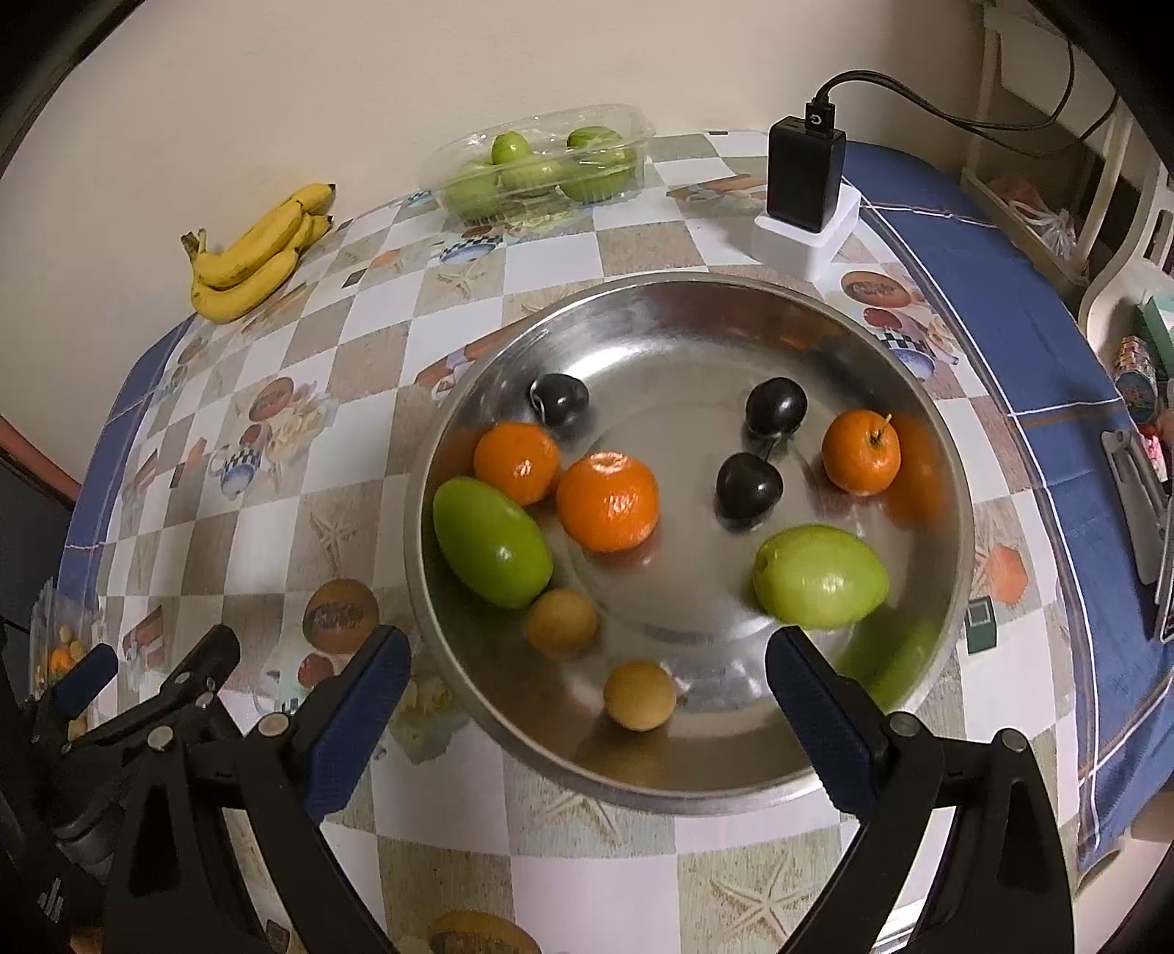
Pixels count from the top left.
> Set the gripper width for the long green fruit at (492, 541): how wide is it? Answer in mm.
~36 mm
> Find the distance between the long green fruit at (492, 541) and the camera. Answer in mm.
~161 mm
> Which is closer: the worktop, the big shiny metal bowl?
the worktop
> which is nearer, the black charger or the small round tan fruit at (640, 696)
the small round tan fruit
> Find the distance between the small round tan fruit at (640, 696) and the black charger at (804, 173). Answer in mm.
~276 mm
> how big is the long green fruit at (492, 541) lengthwise
Answer in mm.
~56 mm
